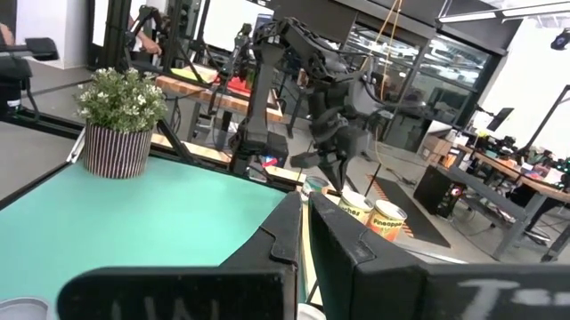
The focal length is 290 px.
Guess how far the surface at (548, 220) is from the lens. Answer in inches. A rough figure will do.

122 in

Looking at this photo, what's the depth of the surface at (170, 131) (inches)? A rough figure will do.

29 in

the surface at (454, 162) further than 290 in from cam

no

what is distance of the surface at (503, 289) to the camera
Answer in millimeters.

34 mm

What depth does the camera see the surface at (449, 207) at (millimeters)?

3532 mm

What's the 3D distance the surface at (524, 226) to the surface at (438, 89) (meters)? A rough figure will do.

2.56 m

